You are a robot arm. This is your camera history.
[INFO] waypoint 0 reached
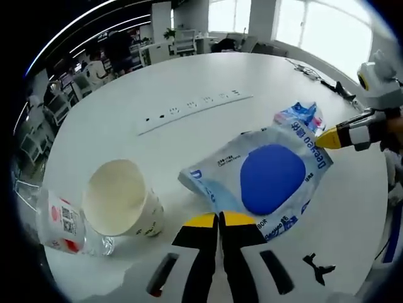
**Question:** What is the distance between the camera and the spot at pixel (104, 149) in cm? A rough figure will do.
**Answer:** 20

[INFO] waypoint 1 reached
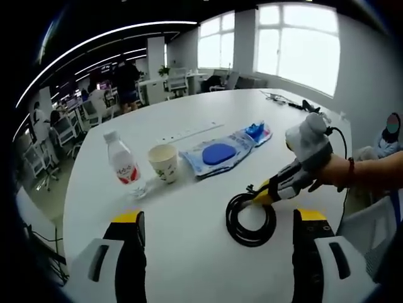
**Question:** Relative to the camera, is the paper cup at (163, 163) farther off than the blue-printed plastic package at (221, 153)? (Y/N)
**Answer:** N

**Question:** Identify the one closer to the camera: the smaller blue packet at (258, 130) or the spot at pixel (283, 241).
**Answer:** spot at pixel (283, 241)

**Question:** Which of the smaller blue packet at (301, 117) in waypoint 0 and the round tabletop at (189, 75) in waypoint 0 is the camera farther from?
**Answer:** round tabletop

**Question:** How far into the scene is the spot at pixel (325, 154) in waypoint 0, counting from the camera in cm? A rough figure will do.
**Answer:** 16

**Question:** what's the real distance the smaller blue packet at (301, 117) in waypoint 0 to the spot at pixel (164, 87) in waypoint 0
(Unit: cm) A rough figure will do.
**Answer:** 38

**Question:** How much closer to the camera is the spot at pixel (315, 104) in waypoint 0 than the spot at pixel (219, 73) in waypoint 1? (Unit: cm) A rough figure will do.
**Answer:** 226

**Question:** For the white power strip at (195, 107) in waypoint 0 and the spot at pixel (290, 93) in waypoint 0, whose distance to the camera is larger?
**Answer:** spot at pixel (290, 93) in waypoint 0

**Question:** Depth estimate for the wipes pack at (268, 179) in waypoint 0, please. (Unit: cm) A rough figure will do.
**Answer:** 14

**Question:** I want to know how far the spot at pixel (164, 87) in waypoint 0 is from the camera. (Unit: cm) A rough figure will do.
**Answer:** 35

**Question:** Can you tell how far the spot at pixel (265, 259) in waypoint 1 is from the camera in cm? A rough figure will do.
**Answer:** 18

